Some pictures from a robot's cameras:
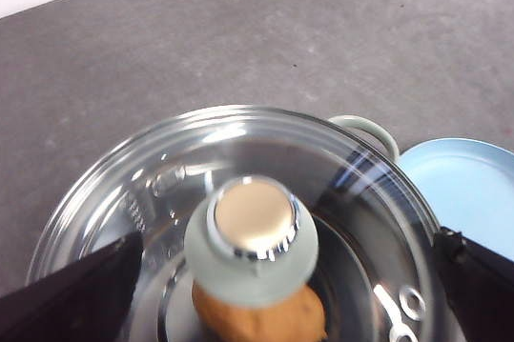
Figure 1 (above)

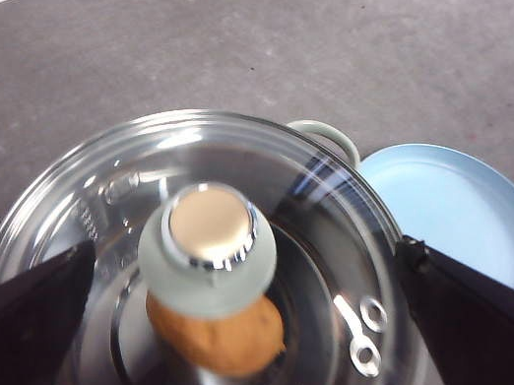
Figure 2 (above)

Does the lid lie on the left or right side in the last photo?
right

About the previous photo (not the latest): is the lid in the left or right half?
right

